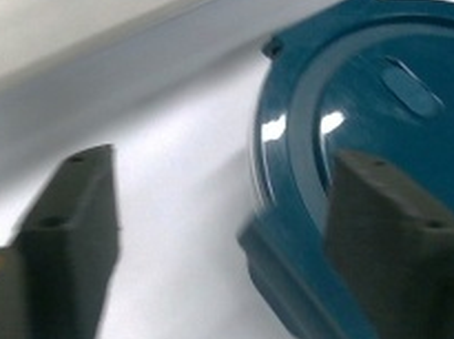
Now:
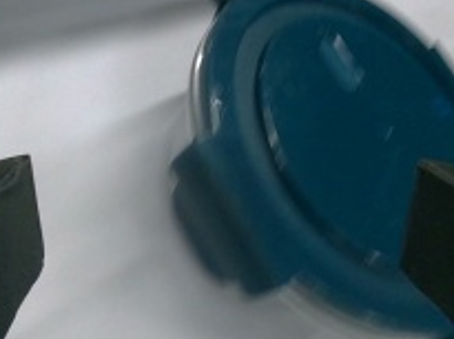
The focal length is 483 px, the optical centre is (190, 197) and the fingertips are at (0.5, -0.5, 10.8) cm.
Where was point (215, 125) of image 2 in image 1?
[273, 194]
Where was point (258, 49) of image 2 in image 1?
[313, 99]
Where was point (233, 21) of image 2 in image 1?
[283, 74]
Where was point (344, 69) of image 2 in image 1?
[419, 93]
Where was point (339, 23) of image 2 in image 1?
[409, 40]
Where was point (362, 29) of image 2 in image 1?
[438, 38]
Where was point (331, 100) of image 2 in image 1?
[405, 134]
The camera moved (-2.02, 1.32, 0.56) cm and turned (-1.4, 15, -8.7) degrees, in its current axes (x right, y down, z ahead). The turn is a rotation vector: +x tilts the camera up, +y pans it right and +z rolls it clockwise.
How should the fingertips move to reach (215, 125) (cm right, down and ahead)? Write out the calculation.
Match in image 1: (273, 194)
Lens distortion: small
Corrected for the turn = (273, 194) rotated by (1.4, -15, 8.7) degrees = (147, 185)
Shift in x = 147 - 215 = -68 px
Pixels from centre = 147 - 190 = -43 px
Depth = (focal length * move right - pixels from centre * move ahead) / shift = (483 * (-2.02) - (-43) * 0.56) / (-68) = (-975.66 - (-24.08)) / (-68) = -951.58 / (-68) = 14.0 cm
Right of the camera = (x - centre x) * depth / focal length = (215 - 190) * 14.0 / 483 = 0.7 cm
Down from the camera = (y - centre y) * depth / focal length = (125 - 197) * 14.0 / 483 = -2.1 cm
Offset = (right, down, depth) - fingertips = (0.7, -2.1, 14.0) - (0.5, -0.5, 10.8) = (0.2, -1.6, 3.2) cm
If I closed now, would that point be between the fingertips? no
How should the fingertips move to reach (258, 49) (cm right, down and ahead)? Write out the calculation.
Match in image 1: (313, 99)
Lens distortion: small
Corrected for the turn = (313, 99) rotated by (1.4, -15, 8.7) degrees = (198, 100)
Shift in x = 198 - 258 = -60 px
Pixels from centre = 198 - 190 = 8 px
Depth = (focal length * move right - pixels from centre * move ahead) / shift = (483 * (-2.02) - 8 * 0.56) / (-60) = (-975.66 - 4.48) / (-60) = -980.14 / (-60) = 16.3 cm
Right of the camera = (x - centre x) * depth / focal length = (258 - 190) * 16.3 / 483 = 2.3 cm
Down from the camera = (y - centre y) * depth / focal length = (49 - 197) * 16.3 / 483 = -5.0 cm
Offset = (right, down, depth) - fingertips = (2.3, -5.0, 16.3) - (0.5, -0.5, 10.8) = (1.8, -4.5, 5.5) cm
If I closed now, would that point be between the fingertips? no
